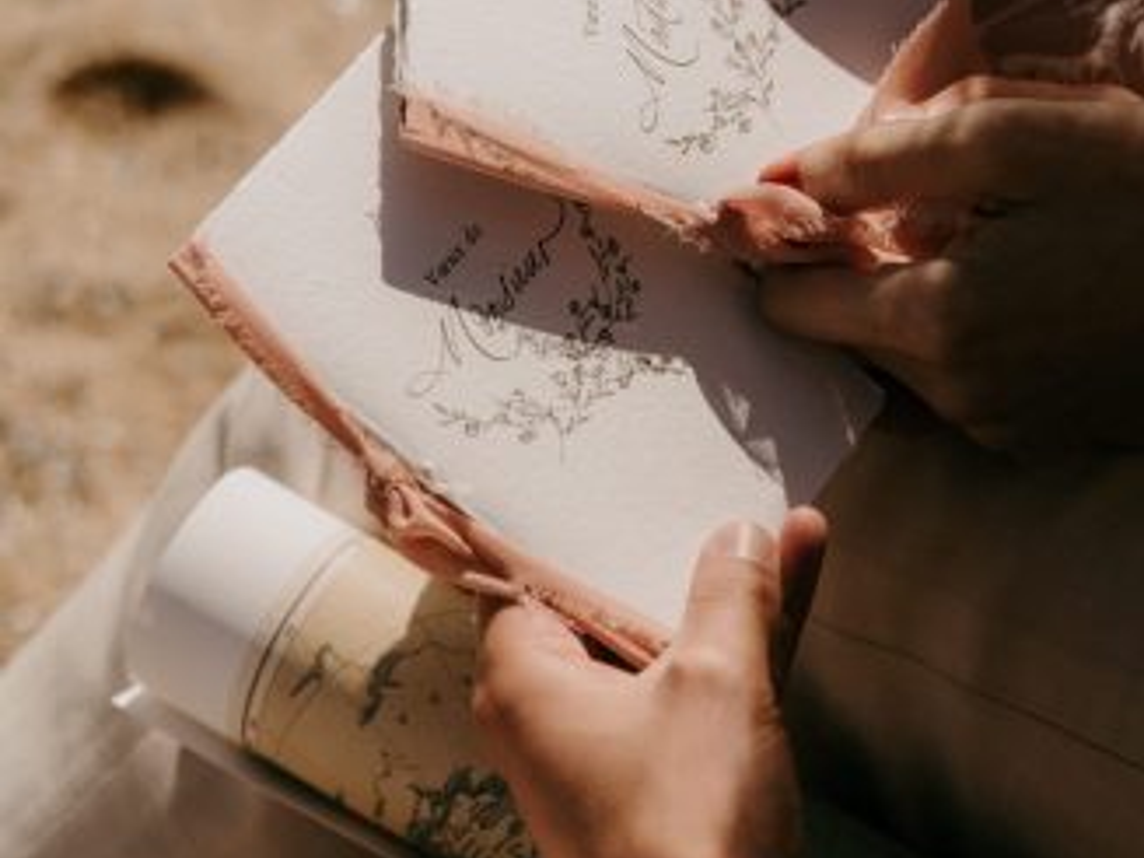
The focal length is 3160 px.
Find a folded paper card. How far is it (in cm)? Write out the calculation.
Pixel: (519, 365)
Edge pixels: (232, 197), (778, 520)
Span in the image = sqrt((778 - 232)^2 + (520 - 197)^2) = 634 px
Real span ≈ 15.6 cm
Depth = focal length * real span / span in the image = 3160 * 15.6 / 634 = 77.8 cm
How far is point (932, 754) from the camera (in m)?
0.835
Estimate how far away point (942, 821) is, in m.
0.847
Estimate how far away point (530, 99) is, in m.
0.788
